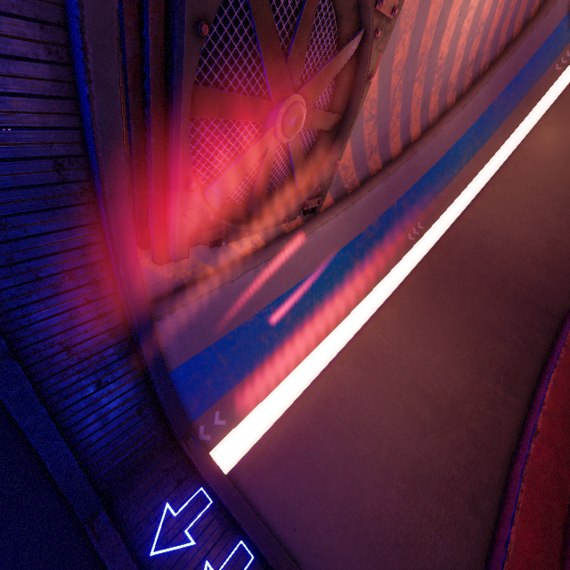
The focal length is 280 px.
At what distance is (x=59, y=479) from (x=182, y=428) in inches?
94.4

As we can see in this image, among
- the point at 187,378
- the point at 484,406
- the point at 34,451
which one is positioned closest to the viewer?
the point at 34,451

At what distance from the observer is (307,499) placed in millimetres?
7602

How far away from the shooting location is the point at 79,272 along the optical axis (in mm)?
4895

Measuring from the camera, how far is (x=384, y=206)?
13539mm

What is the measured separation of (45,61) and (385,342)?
38.6 feet

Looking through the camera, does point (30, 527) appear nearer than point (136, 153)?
No

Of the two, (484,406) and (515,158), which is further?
(515,158)

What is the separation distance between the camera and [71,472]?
5441 mm

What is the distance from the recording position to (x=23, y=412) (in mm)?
4730

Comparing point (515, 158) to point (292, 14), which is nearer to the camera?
point (292, 14)

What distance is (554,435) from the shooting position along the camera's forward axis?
9477mm

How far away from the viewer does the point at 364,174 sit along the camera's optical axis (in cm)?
1237

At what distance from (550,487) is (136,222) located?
44.0 ft

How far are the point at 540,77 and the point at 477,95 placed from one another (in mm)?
6581

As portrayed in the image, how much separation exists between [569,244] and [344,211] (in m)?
12.9

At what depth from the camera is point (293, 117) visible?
565 centimetres

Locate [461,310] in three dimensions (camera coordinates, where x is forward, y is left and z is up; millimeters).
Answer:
(12906, -8006, -1149)

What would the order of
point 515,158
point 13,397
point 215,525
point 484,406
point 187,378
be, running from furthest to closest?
point 515,158
point 484,406
point 187,378
point 215,525
point 13,397

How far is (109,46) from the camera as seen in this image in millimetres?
3303

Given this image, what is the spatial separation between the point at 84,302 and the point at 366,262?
35.9 feet

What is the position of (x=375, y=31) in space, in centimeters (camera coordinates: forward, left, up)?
(602, -191, 535)

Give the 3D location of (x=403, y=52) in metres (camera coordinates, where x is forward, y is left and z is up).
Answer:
(9.55, -3.96, 7.78)
